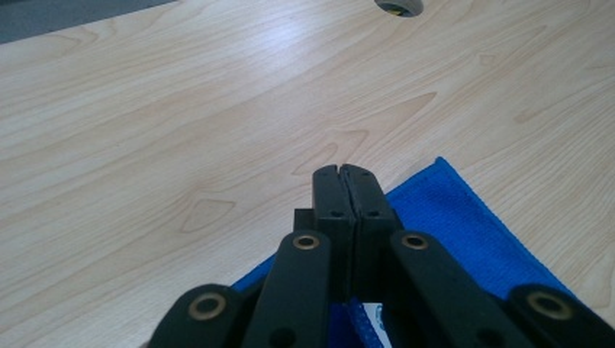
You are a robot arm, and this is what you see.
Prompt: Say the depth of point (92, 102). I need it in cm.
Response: 19.6

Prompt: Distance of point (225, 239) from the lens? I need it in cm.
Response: 16.2

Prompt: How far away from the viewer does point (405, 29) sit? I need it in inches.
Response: 10.9

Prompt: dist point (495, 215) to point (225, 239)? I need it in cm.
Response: 15.0

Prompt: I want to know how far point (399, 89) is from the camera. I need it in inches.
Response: 9.3

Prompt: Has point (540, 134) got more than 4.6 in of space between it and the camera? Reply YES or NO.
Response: YES

